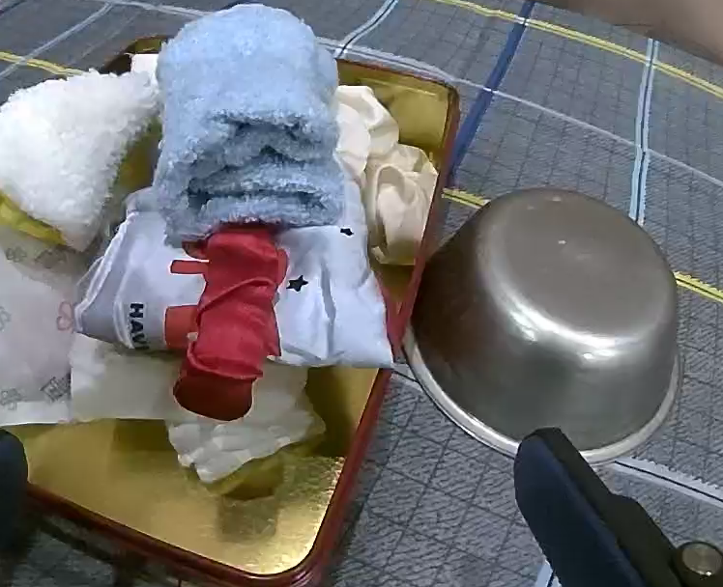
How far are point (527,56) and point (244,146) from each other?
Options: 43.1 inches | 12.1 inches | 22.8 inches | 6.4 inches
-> 12.1 inches
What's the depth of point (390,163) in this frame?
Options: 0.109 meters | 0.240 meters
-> 0.240 meters
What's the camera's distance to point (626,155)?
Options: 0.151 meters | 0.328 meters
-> 0.328 meters
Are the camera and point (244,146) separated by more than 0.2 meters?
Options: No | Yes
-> No
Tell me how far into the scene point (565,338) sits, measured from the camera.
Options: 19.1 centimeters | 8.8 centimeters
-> 19.1 centimeters
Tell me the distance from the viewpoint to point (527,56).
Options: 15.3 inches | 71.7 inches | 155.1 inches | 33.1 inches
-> 15.3 inches
